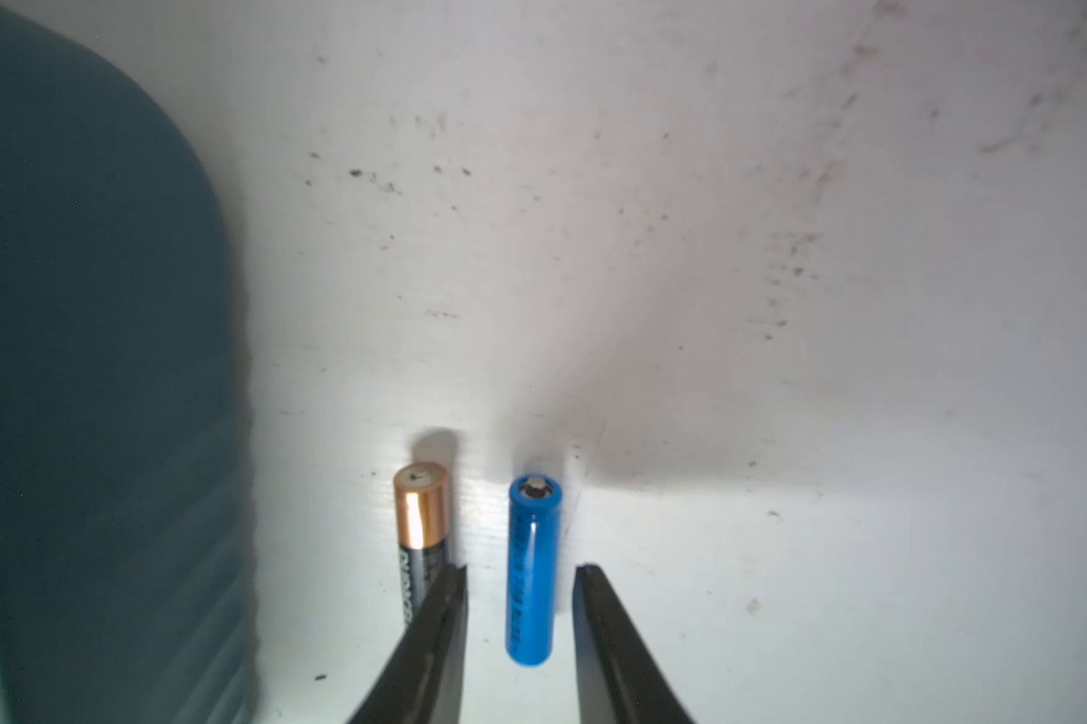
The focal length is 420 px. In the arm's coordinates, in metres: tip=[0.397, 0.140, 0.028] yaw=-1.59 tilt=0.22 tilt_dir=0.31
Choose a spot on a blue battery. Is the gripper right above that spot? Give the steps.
Blue battery: pixel (531, 574)
Spot straight below the gripper: (514, 558)
Gap right in the picture ≈ 0.004 m
Gap up in the picture ≈ -0.004 m
Picture right, in the arm's axes = (cos(yaw), sin(yaw)) = (cos(-1.59), sin(-1.59)) = (-0.019, -1.000)
Picture up, in the arm's axes = (-sin(yaw), cos(yaw)) = (1.000, -0.019)
Move = gap right × picture right + gap up × picture up = 0.004 × (-0.019, -1.000) + (-0.004) × (1.000, -0.019) = (-0.004, -0.004) m
Goal = tip + move = (0.397, 0.140) + (-0.004, -0.004) = (0.393, 0.136) m
Distance to move = √((-0.004)² + (-0.004)²) = 0.006 m
Lined up (within 0.02 m)? 0.006 < 0.02, so yes
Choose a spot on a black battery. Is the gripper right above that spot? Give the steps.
Black battery: pixel (422, 529)
Spot straight below the gripper: (514, 558)
Gap right in the picture ≈ -0.023 m
Gap up in the picture ≈ 0.007 m
Picture right, in the arm's axes = (cos(yaw), sin(yaw)) = (cos(-1.59), sin(-1.59)) = (-0.019, -1.000)
Picture up, in the arm's axes = (-sin(yaw), cos(yaw)) = (1.000, -0.019)
Move = gap right × picture right + gap up × picture up = -0.023 × (-0.019, -1.000) + 0.007 × (1.000, -0.019) = (0.007, 0.023) m
Goal = tip + move = (0.397, 0.140) + (0.007, 0.023) = (0.404, 0.163) m
Distance to move = √(0.007² + 0.023²) = 0.024 m
Lined up (within 0.02 m)? 0.024 ≥ 0.02, so no
